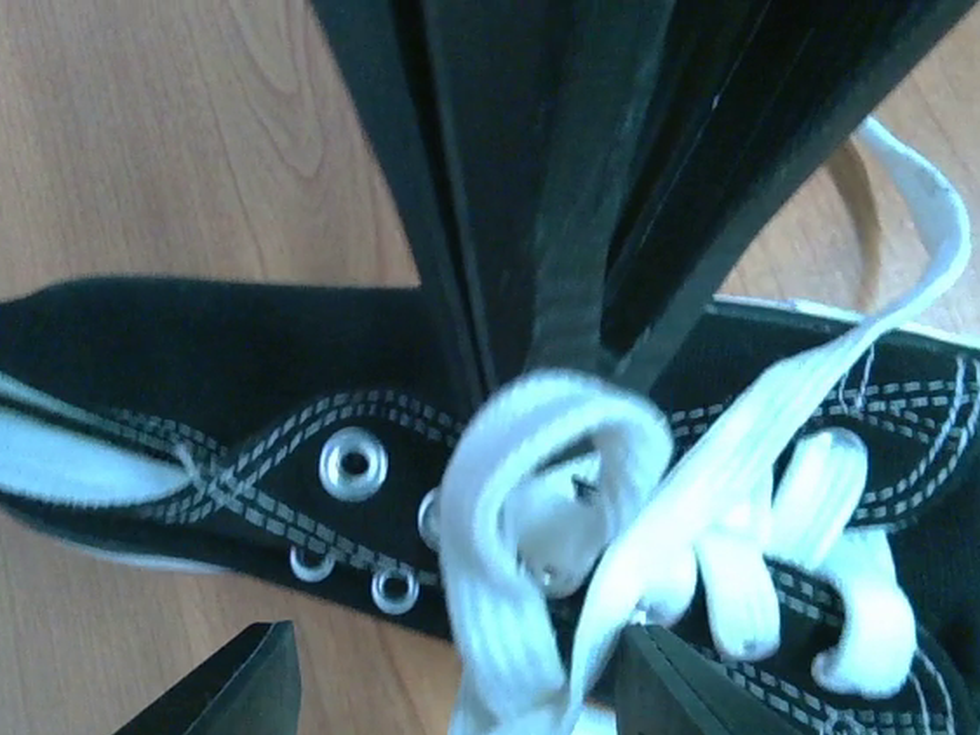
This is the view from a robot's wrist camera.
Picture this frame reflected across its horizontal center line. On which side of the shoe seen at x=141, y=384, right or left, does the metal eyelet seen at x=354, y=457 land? right
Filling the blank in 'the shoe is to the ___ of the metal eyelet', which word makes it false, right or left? right
